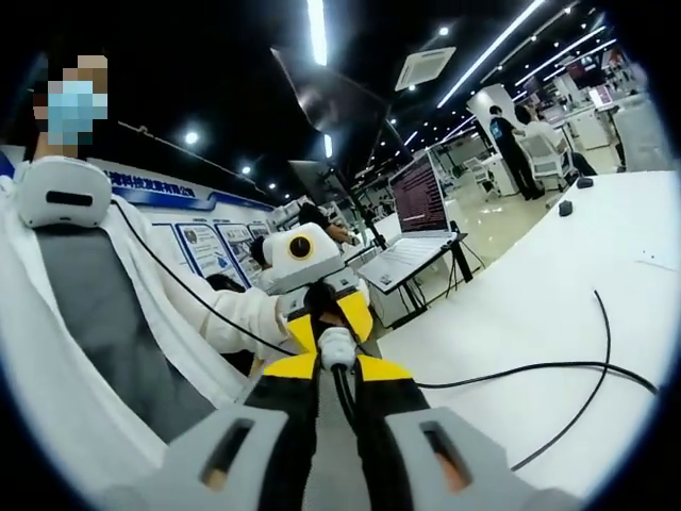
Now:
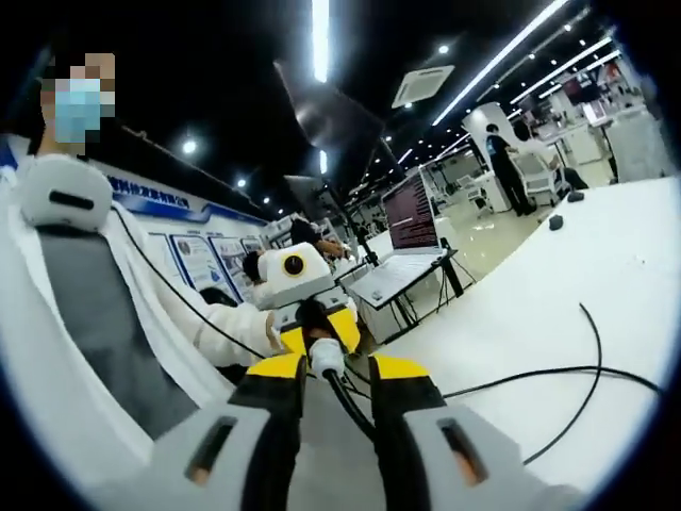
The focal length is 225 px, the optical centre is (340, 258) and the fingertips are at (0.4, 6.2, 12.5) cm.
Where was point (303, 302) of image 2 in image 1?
[312, 286]
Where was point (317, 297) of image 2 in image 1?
[326, 279]
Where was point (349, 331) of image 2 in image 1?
[360, 317]
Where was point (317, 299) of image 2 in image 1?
[326, 282]
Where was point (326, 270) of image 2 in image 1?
[334, 251]
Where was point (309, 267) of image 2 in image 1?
[316, 249]
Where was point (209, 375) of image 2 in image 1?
[216, 364]
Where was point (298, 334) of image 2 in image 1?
[306, 322]
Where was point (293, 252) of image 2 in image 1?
[299, 233]
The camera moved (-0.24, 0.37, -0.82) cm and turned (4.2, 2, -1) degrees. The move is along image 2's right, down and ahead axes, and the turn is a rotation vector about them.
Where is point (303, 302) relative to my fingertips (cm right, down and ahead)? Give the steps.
Same point in image 1: (312, 286)
Lens distortion: small
With the camera's turn undone = (312, 286) rotated by (-4.2, -2, 1) degrees = (303, 303)
Shift in y = 303 - 302 = 1 px, too small to triangulate
Depth by eye ≈ 25.8 cm
Right of the camera ≈ -4.3 cm
Down from the camera ≈ 5.2 cm
From the fingertips = (right, down, depth) - fingertips = (-4.3, 5.2, 25.8) - (0.4, 6.2, 12.5) = (-4.7, -1.0, 13.3) cm
Would closing now pinch that exact spot? no
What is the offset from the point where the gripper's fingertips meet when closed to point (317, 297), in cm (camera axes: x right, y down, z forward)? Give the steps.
Same point in image 1: (326, 279)
Lens distortion: small
With the camera's turn undone = (326, 279) rotated by (-4.2, -2, 1) degrees = (317, 296)
Shift in y = 296 - 297 = -1 px, too small to triangulate
Depth by eye ≈ 25.6 cm
Right of the camera = (x - centre x) × depth / focal length = (317 - 340) × 25.6 / 225 = -2.6 cm
Down from the camera = (y - centre y) × depth / focal length = (297 - 258) × 25.6 / 225 = 4.4 cm
From the fingertips = (right, down, depth) - fingertips = (-2.6, 4.4, 25.6) - (0.4, 6.2, 12.5) = (-3.0, -1.8, 13.1) cm
Would closing now pinch that exact spot? no
